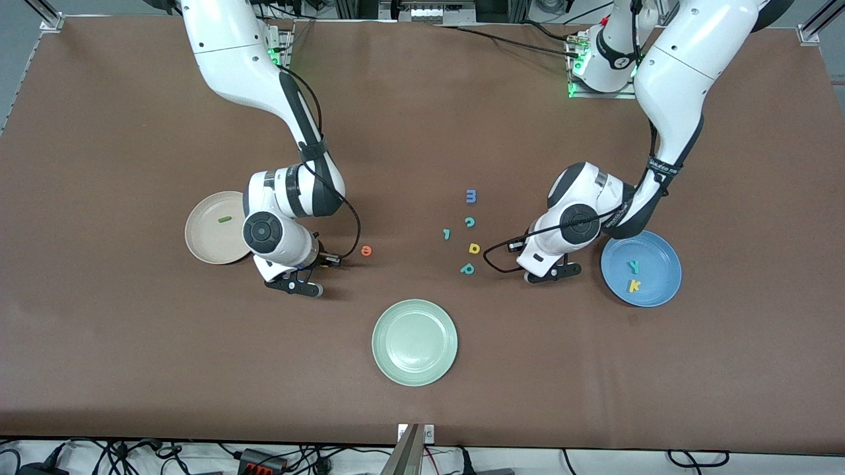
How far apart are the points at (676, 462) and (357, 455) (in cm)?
70.6
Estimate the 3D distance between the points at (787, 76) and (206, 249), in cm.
172.9
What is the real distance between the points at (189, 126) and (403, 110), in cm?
60.9
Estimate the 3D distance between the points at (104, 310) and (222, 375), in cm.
34.5
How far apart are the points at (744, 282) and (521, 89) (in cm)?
77.5
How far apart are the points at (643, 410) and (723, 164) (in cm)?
70.7
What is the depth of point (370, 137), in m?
1.21
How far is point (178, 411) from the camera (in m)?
0.98
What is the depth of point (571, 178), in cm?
78.6
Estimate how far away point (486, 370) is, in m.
1.01
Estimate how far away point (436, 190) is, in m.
1.16
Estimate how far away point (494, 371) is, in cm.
101.1
